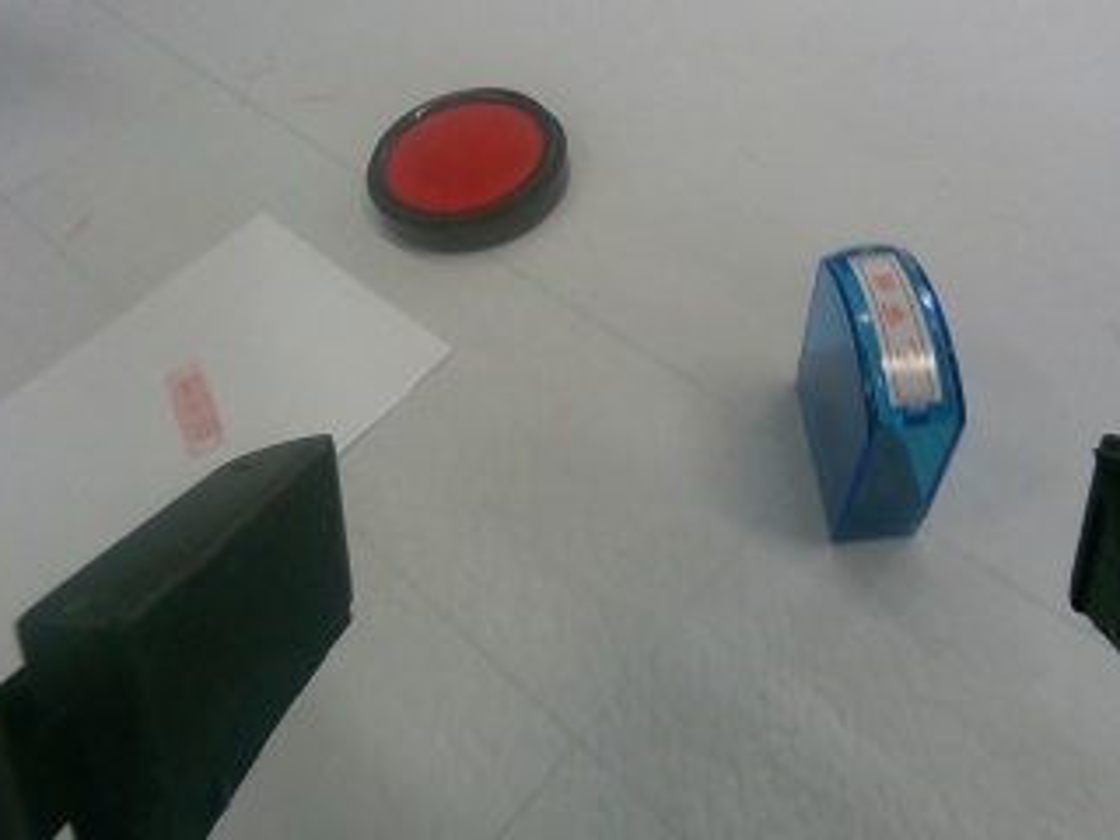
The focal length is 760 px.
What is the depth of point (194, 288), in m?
0.257
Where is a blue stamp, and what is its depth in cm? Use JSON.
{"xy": [876, 386], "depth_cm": 14.9}
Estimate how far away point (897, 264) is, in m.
0.163
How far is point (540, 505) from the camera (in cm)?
20.3
